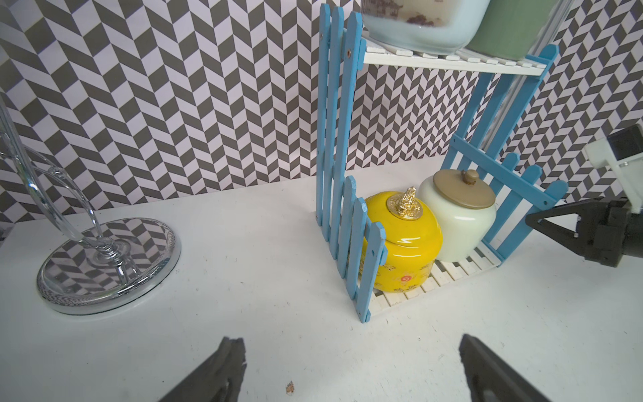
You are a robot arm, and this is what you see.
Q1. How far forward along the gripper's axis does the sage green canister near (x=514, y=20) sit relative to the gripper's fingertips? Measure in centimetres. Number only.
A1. 26.9

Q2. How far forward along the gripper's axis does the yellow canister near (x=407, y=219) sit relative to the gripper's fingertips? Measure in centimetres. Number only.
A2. 20.0

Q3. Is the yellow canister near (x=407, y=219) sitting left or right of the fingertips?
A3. right

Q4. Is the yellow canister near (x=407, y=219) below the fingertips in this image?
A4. no

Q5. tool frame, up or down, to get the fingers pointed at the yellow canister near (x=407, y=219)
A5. down

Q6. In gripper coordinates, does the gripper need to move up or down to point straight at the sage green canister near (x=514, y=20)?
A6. up

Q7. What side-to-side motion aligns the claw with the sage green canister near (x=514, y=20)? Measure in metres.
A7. right by 0.201

